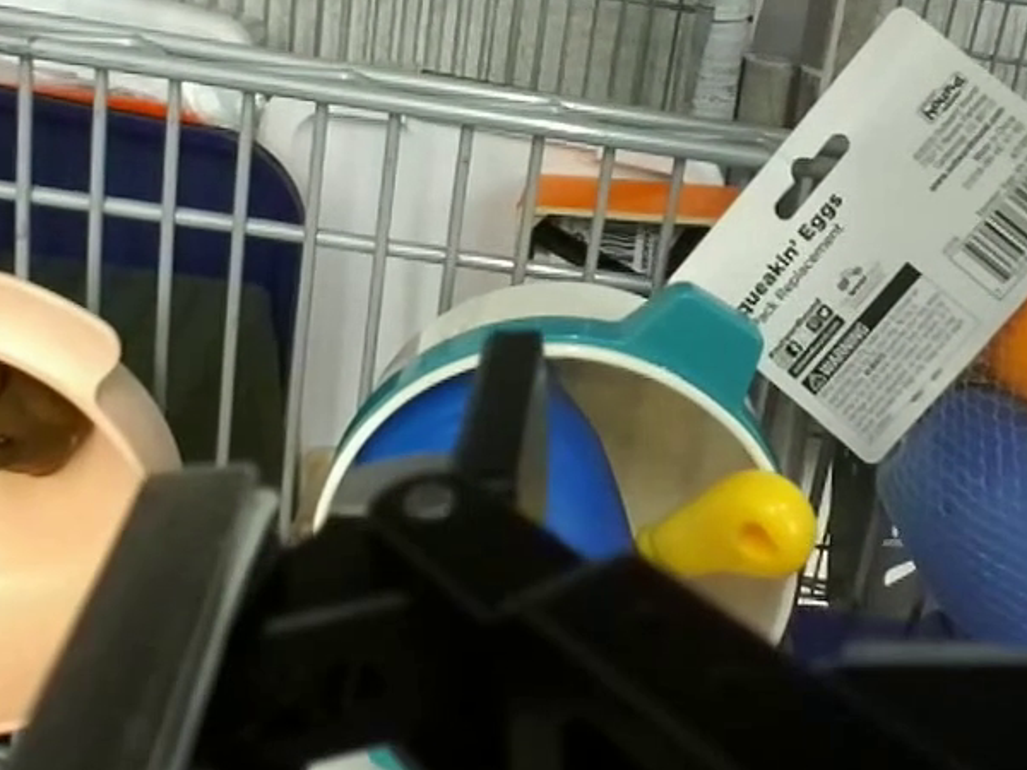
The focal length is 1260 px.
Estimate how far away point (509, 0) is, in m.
0.982
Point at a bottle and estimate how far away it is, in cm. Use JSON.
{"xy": [587, 467], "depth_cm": 32.2}
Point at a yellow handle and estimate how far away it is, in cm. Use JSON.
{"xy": [740, 524], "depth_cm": 30.7}
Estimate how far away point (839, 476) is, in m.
0.376
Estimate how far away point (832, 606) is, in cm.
40.2
